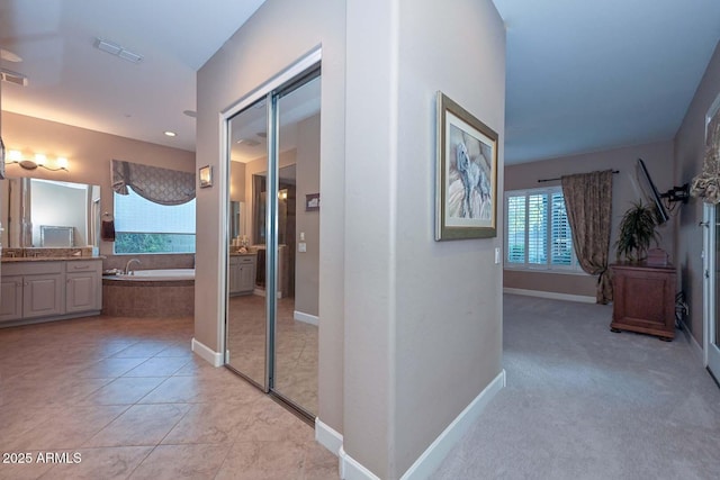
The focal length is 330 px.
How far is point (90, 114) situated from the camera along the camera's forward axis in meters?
4.46

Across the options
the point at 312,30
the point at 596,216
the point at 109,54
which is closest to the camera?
the point at 312,30

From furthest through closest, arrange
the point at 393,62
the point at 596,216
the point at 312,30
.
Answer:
the point at 596,216 > the point at 312,30 > the point at 393,62

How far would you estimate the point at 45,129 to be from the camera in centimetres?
471

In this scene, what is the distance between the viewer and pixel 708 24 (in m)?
2.45

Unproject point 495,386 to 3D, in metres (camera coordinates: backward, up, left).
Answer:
(-2.39, -1.07, -0.99)

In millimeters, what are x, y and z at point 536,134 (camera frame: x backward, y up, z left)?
(-4879, 1574, -2620)

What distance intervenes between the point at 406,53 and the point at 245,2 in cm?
173

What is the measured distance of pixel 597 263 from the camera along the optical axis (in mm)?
5668

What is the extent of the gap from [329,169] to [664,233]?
19.4 feet

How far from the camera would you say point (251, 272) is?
8.95 ft

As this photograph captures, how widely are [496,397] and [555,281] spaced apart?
4.77 meters

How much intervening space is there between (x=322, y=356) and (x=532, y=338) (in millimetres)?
2932

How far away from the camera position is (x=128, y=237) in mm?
5484

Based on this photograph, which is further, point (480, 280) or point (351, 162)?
point (480, 280)

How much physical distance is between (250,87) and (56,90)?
2976 mm

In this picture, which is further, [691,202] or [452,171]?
[691,202]

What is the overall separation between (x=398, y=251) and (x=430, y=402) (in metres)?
0.83

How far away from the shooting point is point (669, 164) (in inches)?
199

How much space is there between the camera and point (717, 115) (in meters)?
2.57

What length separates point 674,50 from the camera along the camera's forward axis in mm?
2775

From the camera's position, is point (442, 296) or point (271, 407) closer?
point (442, 296)

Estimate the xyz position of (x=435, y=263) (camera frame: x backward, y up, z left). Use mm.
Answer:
(-1658, -119, -384)
